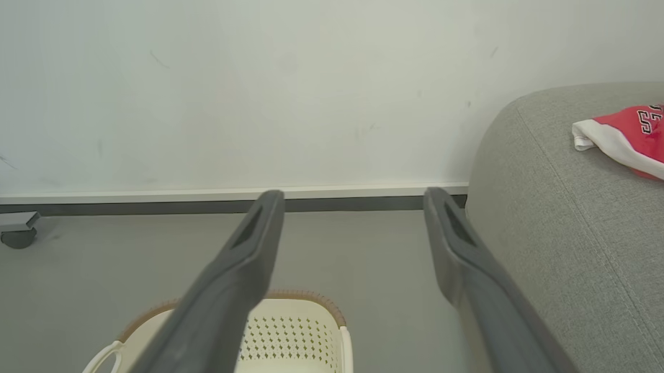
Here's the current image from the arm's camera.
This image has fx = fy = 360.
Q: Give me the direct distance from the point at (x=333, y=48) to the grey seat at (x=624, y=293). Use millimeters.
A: 539mm
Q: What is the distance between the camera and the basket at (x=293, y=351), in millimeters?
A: 557mm
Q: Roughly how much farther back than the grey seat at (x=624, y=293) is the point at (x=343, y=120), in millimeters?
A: 448mm
